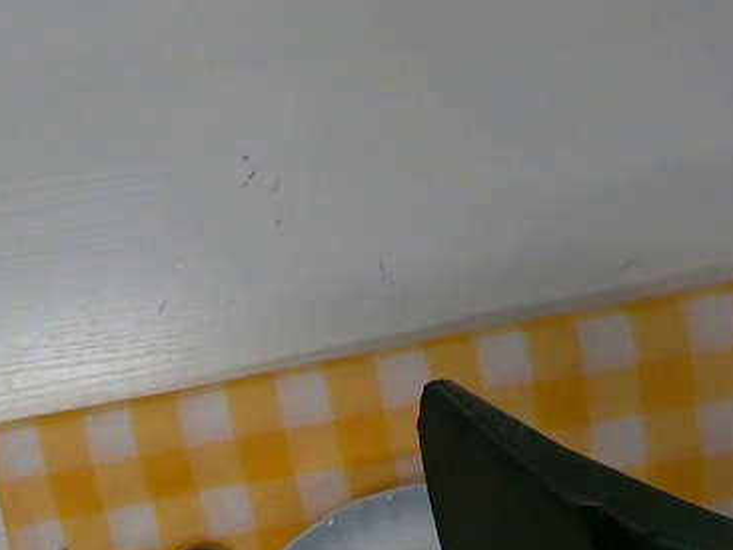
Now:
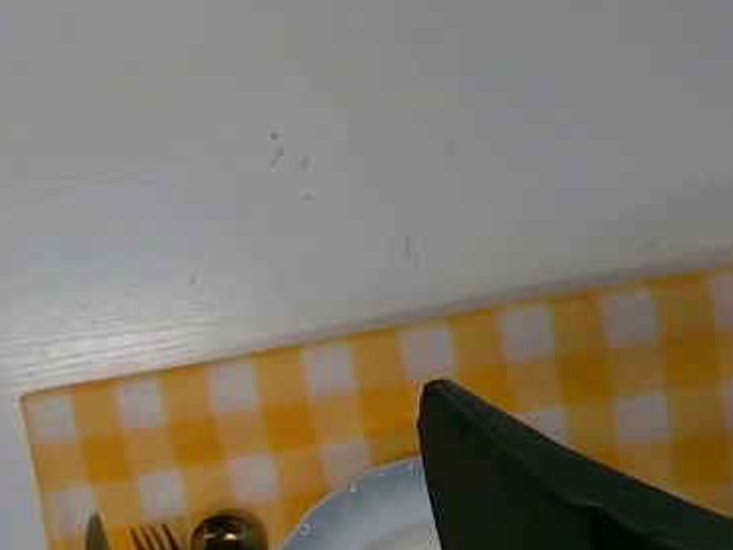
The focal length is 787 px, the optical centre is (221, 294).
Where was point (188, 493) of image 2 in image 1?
[161, 527]
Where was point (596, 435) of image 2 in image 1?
hidden
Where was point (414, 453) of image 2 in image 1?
[392, 484]
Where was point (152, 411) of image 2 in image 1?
[123, 442]
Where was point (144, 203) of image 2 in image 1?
[112, 226]
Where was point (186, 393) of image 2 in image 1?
[158, 423]
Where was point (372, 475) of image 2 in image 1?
[350, 507]
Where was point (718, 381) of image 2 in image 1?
[693, 405]
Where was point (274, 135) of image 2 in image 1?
[245, 156]
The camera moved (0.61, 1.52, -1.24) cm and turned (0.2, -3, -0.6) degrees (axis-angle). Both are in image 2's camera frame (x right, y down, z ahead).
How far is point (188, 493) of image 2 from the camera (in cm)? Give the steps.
Same point in image 1: (161, 527)
Lens distortion: small
Corrected for the turn = (161, 527) rotated by (-0.2, 3, 0.6) degrees = (200, 529)
Disparity in y = 529 − 493 = 36 px
Pixels from centre = 529 − 294 = 235 px
Depth = (focal length × move down − pixels from centre × move ahead) ÷ disparity = (787 × 1.52 − 235 × (-1.24)) ÷ 36 = (1196.24 − (-291.4)) ÷ 36 = 1487.64 ÷ 36 = 41.3 cm
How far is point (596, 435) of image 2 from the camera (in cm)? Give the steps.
Same point in image 1: hidden, so can't triangulate
Depth ≈ 38.3 cm
